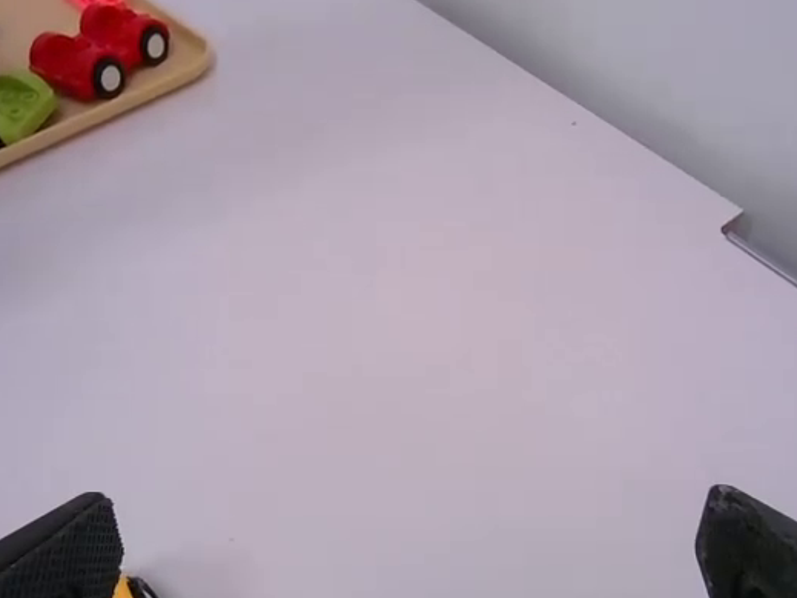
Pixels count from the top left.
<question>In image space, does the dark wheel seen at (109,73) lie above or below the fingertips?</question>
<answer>above</answer>
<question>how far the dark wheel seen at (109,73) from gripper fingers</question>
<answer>43.1 cm</answer>
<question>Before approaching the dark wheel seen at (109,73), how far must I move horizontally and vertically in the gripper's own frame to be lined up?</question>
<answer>20.8 cm left and 3.4 cm up</answer>
